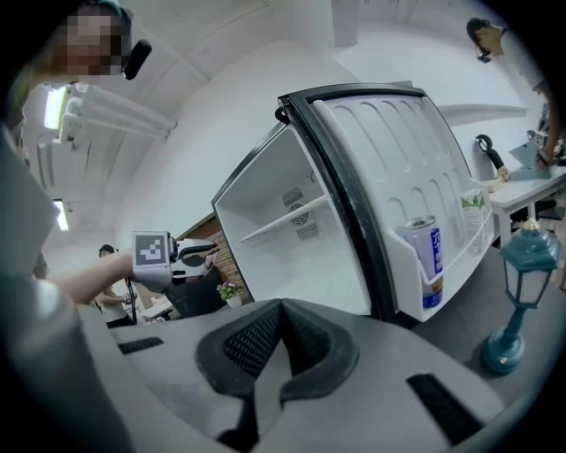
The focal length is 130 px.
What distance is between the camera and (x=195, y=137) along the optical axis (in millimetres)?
1059

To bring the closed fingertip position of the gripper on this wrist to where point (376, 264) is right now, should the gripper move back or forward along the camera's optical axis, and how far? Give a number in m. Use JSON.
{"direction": "forward", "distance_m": 0.051}

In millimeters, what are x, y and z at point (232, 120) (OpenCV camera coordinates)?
(-444, -958, 929)

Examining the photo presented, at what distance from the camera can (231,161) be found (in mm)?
963

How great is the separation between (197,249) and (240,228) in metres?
0.245

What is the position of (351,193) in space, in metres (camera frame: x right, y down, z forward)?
(0.089, -0.048, 0.158)

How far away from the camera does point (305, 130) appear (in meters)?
0.165

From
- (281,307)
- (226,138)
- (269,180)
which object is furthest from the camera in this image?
(226,138)

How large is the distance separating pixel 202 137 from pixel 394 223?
1.568 m

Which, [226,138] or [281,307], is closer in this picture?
[281,307]

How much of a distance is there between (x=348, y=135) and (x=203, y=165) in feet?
4.261

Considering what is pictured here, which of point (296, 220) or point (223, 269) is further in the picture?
point (223, 269)

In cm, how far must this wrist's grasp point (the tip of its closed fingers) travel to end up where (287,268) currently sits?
48.3

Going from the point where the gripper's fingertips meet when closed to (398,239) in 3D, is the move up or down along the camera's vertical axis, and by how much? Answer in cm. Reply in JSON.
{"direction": "up", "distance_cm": 4.2}

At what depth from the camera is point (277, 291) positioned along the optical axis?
1.665ft

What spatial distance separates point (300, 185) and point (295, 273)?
36.2 centimetres

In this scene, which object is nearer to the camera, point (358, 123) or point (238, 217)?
point (358, 123)

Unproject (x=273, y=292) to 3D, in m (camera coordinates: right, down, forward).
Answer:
(-0.037, 0.245, 0.498)

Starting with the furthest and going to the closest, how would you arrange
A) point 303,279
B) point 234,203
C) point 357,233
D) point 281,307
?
point 303,279, point 234,203, point 357,233, point 281,307

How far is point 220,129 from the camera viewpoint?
3.179 ft

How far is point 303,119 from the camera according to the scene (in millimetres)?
161

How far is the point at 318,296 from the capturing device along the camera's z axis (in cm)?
37.3

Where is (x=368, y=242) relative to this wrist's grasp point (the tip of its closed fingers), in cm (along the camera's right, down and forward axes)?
(11.9, -3.7, 5.2)

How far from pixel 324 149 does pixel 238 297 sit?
27.64 inches

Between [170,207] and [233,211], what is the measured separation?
134.3 centimetres

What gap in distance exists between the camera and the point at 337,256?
1.444 feet

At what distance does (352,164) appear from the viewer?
158 mm
